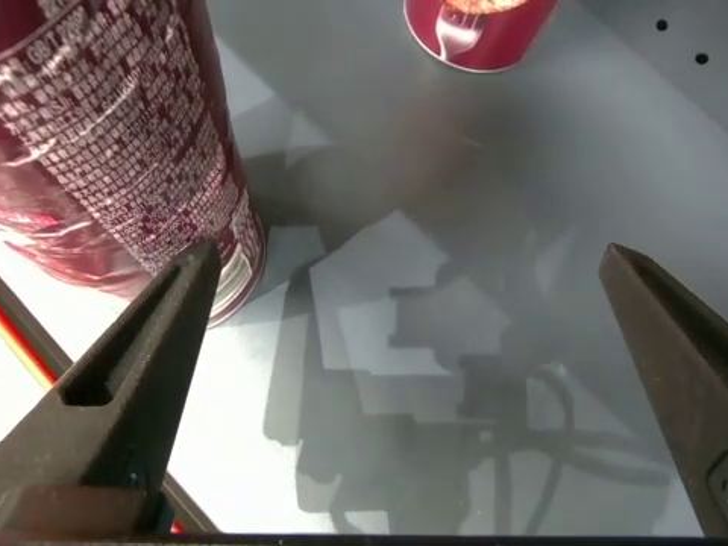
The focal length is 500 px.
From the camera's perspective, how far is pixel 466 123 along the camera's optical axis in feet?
0.768

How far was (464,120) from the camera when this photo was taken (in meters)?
0.234

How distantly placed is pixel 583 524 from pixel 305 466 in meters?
0.106

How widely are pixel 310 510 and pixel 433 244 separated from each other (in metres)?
0.114

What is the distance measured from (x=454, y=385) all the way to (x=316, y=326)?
59mm

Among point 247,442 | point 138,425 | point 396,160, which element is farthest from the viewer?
point 396,160

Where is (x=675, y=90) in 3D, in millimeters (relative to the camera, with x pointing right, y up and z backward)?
(163, 96, -253)

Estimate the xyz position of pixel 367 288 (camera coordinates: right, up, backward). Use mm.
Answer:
(2, -7, -204)

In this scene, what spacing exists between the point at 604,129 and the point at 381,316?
149 mm

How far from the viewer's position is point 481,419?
0.628 feet

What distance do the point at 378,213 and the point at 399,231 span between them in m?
0.012

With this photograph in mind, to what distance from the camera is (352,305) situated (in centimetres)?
20.1

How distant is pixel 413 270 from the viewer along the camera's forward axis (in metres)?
0.208

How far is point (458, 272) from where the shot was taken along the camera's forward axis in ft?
0.688

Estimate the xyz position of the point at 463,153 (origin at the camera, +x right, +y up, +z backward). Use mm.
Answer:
(46, 55, -229)

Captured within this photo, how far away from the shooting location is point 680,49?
241mm

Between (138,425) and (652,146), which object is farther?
(652,146)

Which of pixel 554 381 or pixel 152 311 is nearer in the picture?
pixel 152 311

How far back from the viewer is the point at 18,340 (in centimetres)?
18.7

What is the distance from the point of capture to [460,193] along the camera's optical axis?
0.727 ft

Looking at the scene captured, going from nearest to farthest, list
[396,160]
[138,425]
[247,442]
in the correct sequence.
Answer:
[138,425] < [247,442] < [396,160]

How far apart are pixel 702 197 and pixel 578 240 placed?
72 millimetres

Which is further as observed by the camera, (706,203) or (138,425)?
(706,203)
